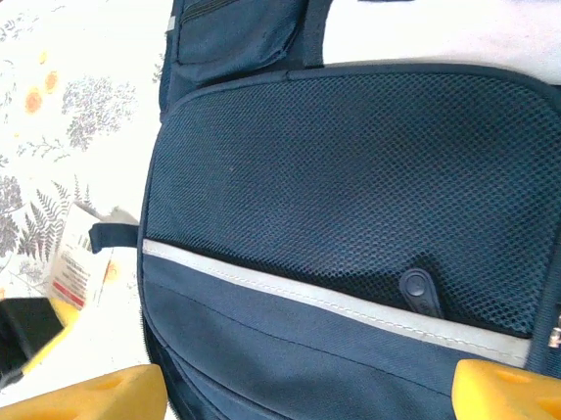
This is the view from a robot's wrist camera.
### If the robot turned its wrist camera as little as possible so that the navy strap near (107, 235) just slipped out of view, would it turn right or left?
right

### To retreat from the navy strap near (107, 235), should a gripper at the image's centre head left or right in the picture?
right

